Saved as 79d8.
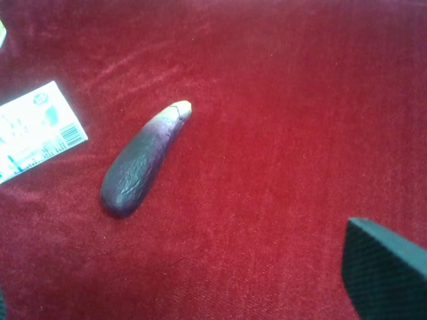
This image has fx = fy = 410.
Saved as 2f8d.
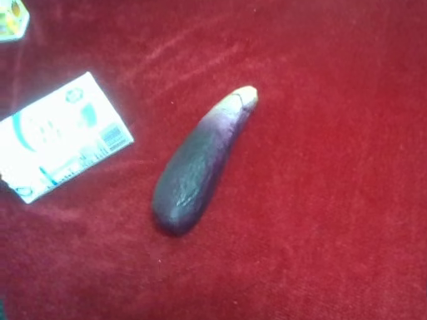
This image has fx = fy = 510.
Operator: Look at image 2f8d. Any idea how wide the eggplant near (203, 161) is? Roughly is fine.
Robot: 4 cm
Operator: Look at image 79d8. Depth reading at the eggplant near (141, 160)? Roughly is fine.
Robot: 40 cm
